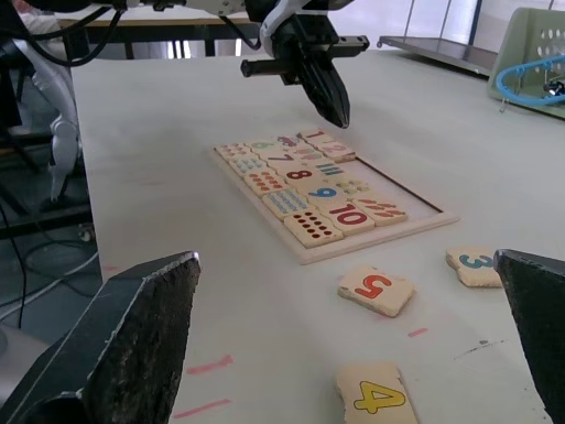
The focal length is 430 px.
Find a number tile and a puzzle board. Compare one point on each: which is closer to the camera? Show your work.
Number tile: pixel (380, 415), depth ≈ 16.3 cm
Puzzle board: pixel (424, 215), depth ≈ 30.7 cm
Comparison: 16.3 < 30.7
Answer: number tile
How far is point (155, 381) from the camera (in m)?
0.075
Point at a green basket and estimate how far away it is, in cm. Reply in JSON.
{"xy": [534, 30], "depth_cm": 57.6}
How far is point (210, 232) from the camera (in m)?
0.280
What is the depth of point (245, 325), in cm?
21.0
